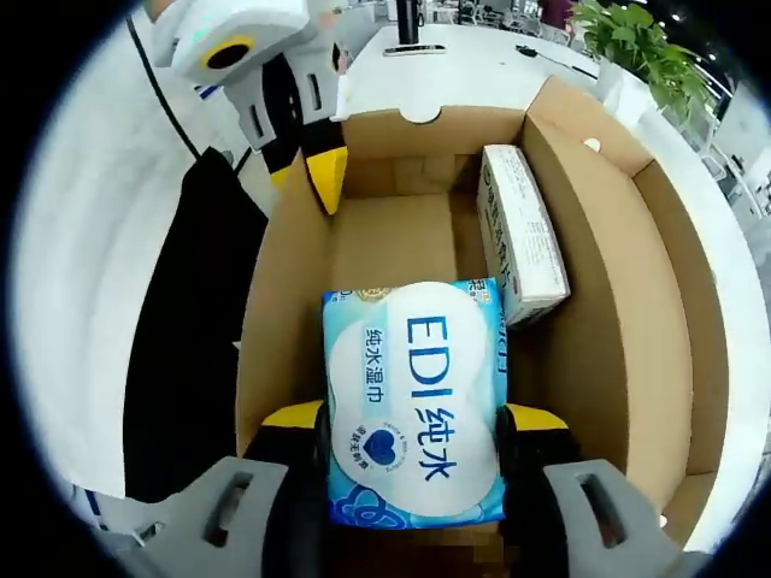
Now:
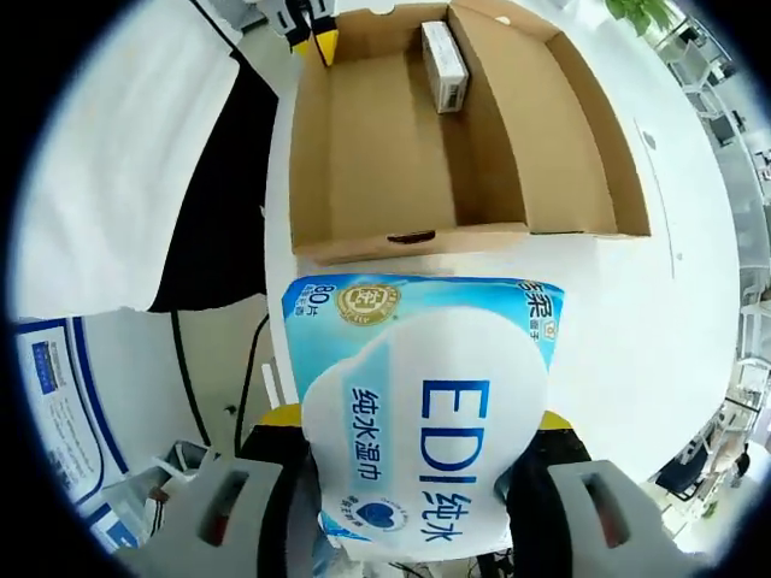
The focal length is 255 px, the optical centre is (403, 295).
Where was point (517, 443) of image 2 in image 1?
moved
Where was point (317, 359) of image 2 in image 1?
moved
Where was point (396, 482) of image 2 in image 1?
moved
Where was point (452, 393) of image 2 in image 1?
moved
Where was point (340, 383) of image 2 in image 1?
moved
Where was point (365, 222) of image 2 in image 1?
hidden
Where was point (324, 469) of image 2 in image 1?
moved
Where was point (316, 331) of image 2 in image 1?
moved
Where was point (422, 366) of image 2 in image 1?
moved
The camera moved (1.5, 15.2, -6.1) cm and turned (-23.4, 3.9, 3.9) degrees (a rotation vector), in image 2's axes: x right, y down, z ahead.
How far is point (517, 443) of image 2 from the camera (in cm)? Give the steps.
Same point in image 1: it moved, so can't triangulate
Depth by eye ≈ 6.0 cm
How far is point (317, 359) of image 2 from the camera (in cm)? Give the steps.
Same point in image 1: it moved, so can't triangulate
Depth by eye ≈ 7.2 cm
